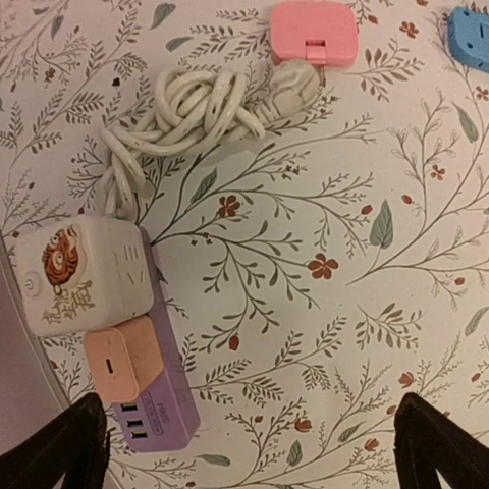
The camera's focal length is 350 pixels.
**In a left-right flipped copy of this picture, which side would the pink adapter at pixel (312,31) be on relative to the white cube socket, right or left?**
left

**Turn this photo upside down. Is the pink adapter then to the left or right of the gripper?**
left

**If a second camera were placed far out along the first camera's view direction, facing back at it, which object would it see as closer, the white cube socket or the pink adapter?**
the pink adapter

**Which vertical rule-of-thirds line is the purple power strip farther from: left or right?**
right

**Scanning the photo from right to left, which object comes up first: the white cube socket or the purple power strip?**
the purple power strip

